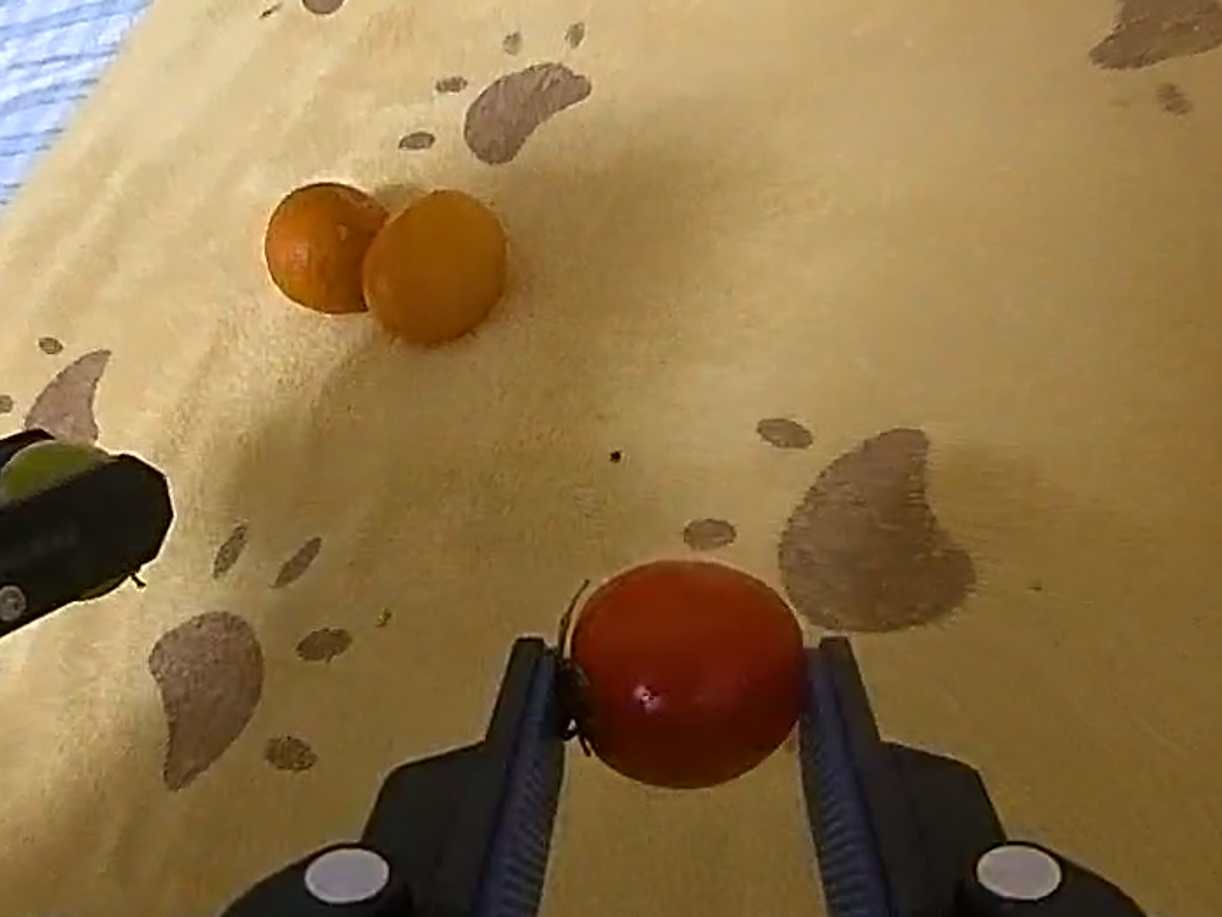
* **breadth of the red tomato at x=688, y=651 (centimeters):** 2.5
